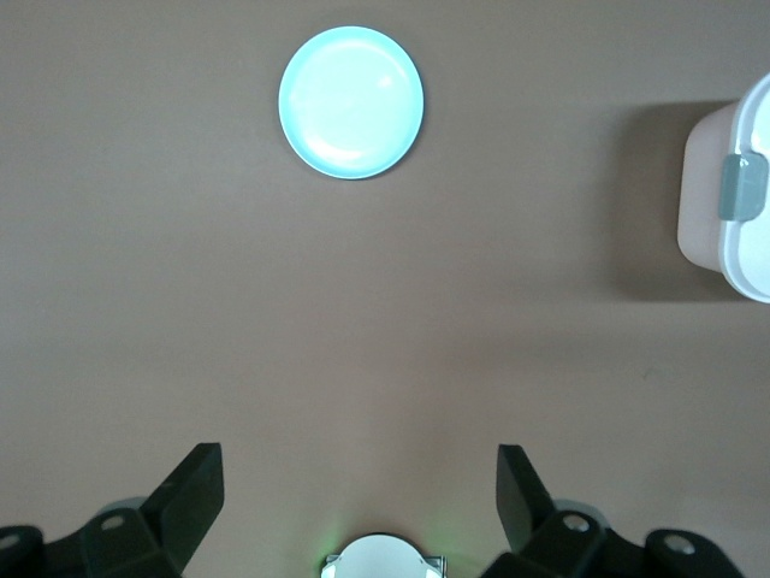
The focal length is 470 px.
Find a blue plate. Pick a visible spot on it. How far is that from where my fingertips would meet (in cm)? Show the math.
Where the fingertips would meet: pixel (359, 470), depth ≈ 16.4 cm
Blue plate: pixel (351, 102), depth ≈ 60.5 cm
Ahead = object depth − fingertip depth = 60.5 − 16.4 = 44.1 cm
Right of the fingertips ≈ -3.8 cm
Down from the fingertips ≈ -31.1 cm
Total distance = √(ahead² + right² + down²) = √(44.1² + (-3.8)² + (-31.1)²) = 54.1 cm
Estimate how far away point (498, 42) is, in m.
0.587
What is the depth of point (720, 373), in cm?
64.9
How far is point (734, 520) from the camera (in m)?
0.688
